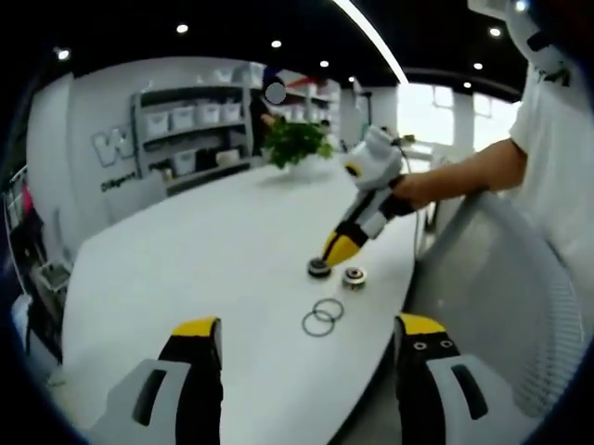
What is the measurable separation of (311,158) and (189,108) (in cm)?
183.7

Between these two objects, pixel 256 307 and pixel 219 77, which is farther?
pixel 219 77

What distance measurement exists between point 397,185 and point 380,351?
0.22 metres

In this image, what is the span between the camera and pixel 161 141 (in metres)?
1.78

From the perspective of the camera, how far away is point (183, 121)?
1.67m

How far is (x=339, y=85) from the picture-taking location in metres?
4.13

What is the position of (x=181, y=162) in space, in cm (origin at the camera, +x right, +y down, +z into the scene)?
(-145.7, -78.1, 194.8)

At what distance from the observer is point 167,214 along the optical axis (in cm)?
70.7

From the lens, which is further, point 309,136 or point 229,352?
point 309,136

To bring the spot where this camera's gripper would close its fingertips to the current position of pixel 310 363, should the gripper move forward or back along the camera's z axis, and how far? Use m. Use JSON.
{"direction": "forward", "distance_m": 0.080}

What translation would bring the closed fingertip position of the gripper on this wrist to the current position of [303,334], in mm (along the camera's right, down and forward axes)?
(-2, 84, 121)

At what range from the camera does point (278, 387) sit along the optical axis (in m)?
0.17

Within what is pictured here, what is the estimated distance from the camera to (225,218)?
604 mm

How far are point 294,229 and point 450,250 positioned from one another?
363 mm

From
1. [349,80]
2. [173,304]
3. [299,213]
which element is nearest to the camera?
[173,304]

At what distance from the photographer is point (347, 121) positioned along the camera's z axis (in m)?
4.64

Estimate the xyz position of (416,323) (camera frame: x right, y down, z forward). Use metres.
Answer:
(0.063, 0.053, 0.087)

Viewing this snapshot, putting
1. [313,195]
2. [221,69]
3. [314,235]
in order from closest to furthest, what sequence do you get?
[314,235]
[313,195]
[221,69]

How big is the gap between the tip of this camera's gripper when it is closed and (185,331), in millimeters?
75

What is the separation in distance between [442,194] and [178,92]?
2.60 meters

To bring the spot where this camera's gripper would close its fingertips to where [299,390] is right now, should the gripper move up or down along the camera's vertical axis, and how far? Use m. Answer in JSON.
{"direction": "down", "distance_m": 0.122}

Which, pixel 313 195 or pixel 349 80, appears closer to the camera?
pixel 313 195

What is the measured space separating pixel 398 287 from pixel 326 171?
0.92 metres

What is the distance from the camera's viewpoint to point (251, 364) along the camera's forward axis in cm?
19.5

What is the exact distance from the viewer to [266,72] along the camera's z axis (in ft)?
9.01

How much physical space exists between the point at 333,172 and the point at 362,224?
88.7cm

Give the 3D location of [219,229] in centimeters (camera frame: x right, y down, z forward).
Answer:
(-24.1, 0.5, 53.4)
